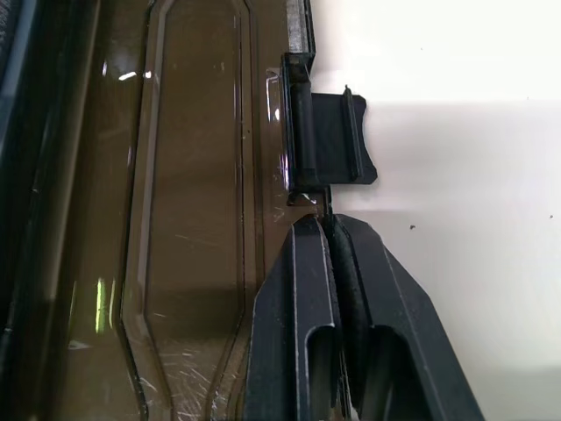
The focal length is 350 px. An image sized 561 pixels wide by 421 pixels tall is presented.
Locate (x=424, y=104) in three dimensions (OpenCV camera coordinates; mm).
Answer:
(54, -38, 124)

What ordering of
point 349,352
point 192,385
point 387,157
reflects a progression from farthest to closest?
point 387,157 > point 192,385 > point 349,352

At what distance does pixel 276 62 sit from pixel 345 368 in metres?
0.10

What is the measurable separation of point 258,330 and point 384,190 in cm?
7.1

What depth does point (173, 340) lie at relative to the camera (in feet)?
0.29

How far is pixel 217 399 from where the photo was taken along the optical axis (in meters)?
0.08

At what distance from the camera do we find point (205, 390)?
85 millimetres

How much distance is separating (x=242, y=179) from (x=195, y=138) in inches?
0.82

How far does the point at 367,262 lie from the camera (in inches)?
2.70

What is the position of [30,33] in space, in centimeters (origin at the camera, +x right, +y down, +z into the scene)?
(-7.5, -5.3, 10.4)

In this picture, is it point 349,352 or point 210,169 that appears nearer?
point 349,352

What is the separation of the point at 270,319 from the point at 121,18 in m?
0.12

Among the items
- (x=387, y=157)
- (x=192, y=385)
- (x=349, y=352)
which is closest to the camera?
(x=349, y=352)

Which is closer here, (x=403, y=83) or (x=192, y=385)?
(x=192, y=385)

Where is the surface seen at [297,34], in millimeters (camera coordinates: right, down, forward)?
(7, -63, 123)

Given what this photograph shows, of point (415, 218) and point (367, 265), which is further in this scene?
point (415, 218)

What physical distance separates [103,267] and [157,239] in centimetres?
1.6

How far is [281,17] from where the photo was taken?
12.7 cm

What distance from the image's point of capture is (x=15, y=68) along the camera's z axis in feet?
0.33

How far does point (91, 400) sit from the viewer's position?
0.274 ft

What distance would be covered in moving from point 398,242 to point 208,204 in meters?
0.06

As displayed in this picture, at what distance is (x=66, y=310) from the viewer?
3.55 inches

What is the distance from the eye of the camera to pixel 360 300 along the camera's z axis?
6.2 cm
